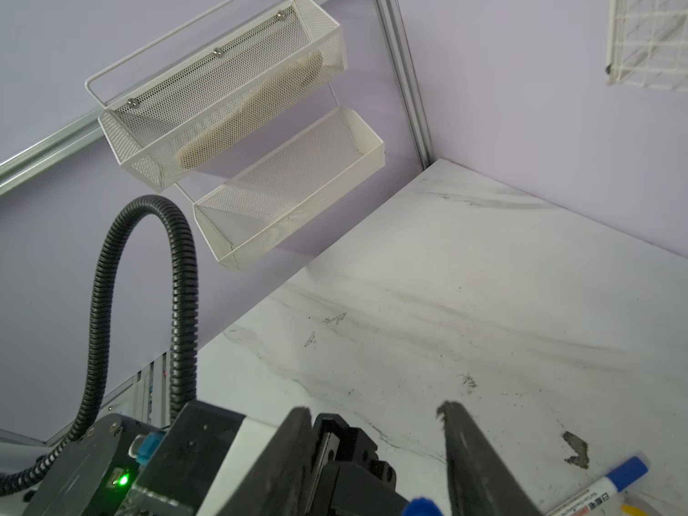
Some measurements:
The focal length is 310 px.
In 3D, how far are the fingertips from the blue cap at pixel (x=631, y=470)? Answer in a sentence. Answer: Measured from the fingertips, the blue cap at pixel (x=631, y=470) is 33.9cm away.
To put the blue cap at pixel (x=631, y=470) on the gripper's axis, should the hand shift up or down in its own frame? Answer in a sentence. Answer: In gripper coordinates, pointing straight at the blue cap at pixel (x=631, y=470) requires the gripper to move down.
